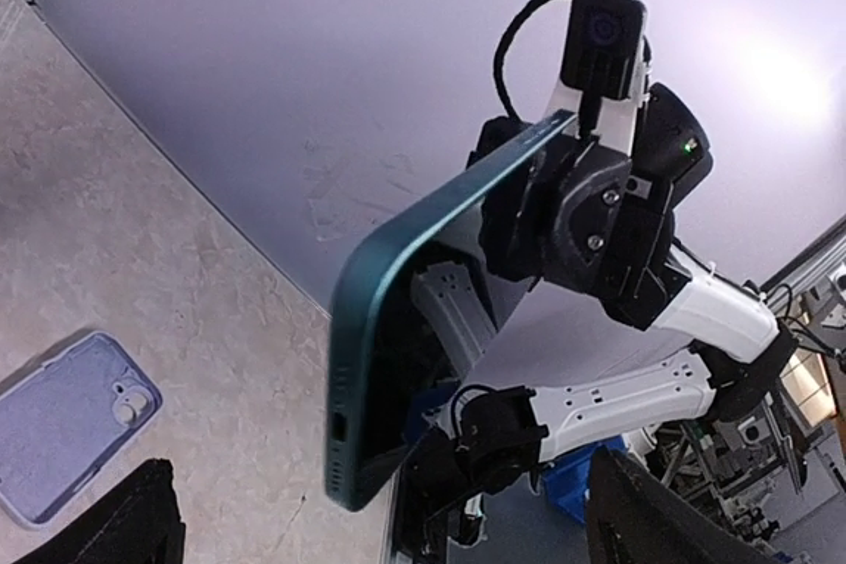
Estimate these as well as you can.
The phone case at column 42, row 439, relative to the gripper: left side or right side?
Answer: Left
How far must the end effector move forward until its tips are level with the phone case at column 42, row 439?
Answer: 11.1 cm
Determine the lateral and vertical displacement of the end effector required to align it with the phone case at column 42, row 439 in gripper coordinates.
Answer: Left by 20.4 cm, down by 13.9 cm
